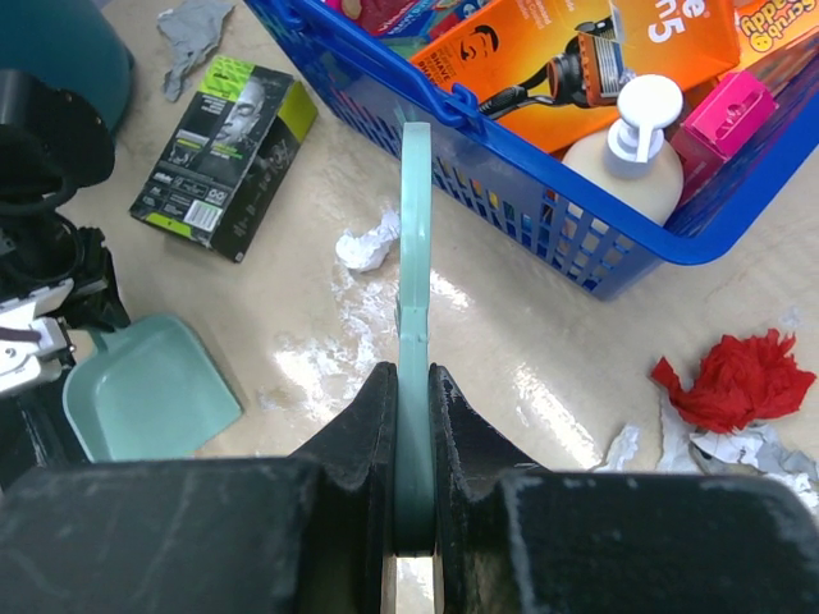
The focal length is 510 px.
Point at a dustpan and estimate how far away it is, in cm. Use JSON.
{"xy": [149, 397], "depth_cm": 47.4}
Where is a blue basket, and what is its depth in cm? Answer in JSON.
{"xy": [516, 186], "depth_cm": 31.0}
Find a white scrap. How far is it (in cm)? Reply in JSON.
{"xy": [362, 255], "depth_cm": 44.6}
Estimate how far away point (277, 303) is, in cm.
47.5
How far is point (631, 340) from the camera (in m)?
0.406
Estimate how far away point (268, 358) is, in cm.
46.2
